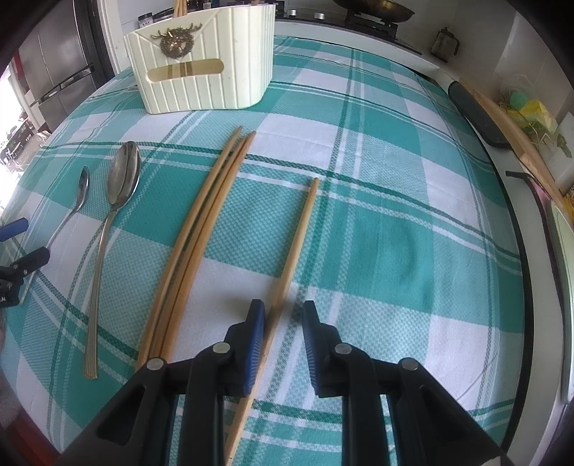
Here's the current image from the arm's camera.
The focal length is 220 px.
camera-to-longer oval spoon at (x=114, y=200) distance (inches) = 5.7
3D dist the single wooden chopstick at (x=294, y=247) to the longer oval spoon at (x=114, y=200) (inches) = 6.2
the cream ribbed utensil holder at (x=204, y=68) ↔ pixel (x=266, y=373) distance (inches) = 10.5
